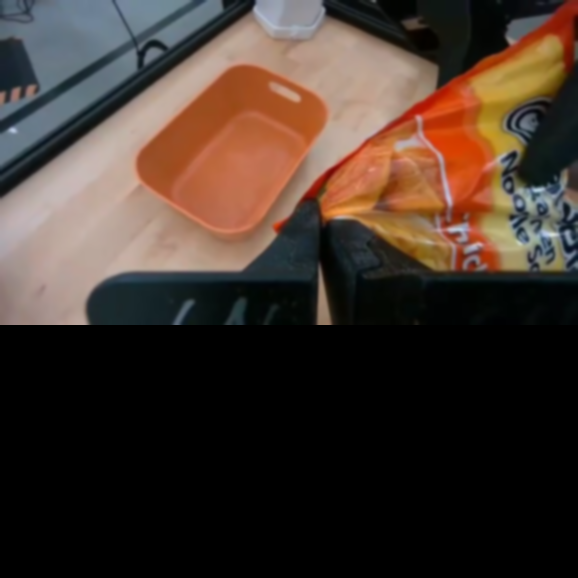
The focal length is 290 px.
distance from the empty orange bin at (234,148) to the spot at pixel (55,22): 2092 millimeters.
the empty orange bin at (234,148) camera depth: 397 millimeters.
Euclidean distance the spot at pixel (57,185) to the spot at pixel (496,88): 436 millimeters.
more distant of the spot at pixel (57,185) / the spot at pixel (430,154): The spot at pixel (57,185).
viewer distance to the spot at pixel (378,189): 101 millimeters.
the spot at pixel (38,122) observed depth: 1374 millimeters.
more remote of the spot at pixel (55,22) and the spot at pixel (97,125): The spot at pixel (55,22).
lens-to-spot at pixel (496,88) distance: 103 millimeters.
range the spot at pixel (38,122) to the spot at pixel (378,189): 1784 millimeters.
